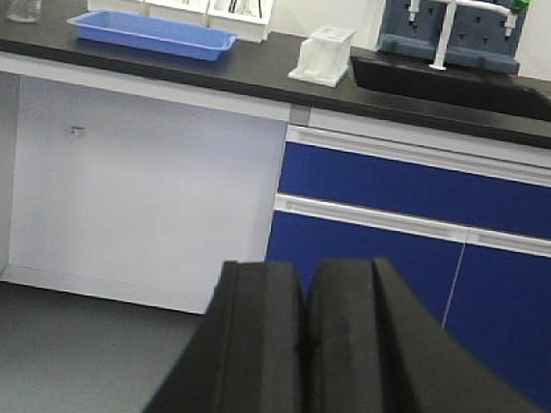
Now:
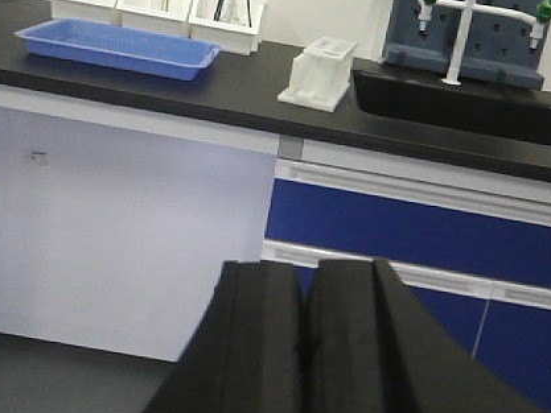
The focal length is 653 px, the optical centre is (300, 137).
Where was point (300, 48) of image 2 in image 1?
[304, 37]
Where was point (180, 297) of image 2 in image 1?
[199, 256]
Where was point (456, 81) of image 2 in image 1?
[442, 66]
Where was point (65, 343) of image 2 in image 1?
[97, 299]
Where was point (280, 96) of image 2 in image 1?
[290, 74]
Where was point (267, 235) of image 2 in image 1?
[279, 189]
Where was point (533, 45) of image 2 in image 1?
[507, 33]
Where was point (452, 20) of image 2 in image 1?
[439, 13]
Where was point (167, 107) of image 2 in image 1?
[198, 81]
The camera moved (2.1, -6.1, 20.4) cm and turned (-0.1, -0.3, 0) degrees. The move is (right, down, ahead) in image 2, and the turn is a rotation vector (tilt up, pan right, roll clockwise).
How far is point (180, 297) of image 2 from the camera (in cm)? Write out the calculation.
In image 1: (199, 256)
Lens distortion: small
Corrected for the turn = (199, 256) rotated by (0.1, 0.3, 0) degrees = (203, 255)
Parallax in y = 255 - 297 = -42 px
Pixels from centre = 255 - 137 = 118 px
Depth = (focal length * move down - pixels from centre * move ahead) / parallax = (653 * (-6.1) - 118 * 20.4) / (-42) = (-3983.3 - 2407.2) / (-42) = -6390.5 / (-42) = 152.2 cm
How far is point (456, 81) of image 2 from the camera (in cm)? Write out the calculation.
In image 1: (442, 66)
Lens distortion: small
Corrected for the turn = (442, 66) rotated by (0.1, 0.3, 0) degrees = (446, 65)
Parallax in y = 65 - 81 = -16 px
Pixels from centre = 65 - 137 = -72 px
Depth = (focal length * move down - pixels from centre * move ahead) / parallax = (653 * (-6.1) - (-72) * 20.4) / (-16) = (-3983.3 - (-1468.8)) / (-16) = -2514.5 / (-16) = 157.2 cm
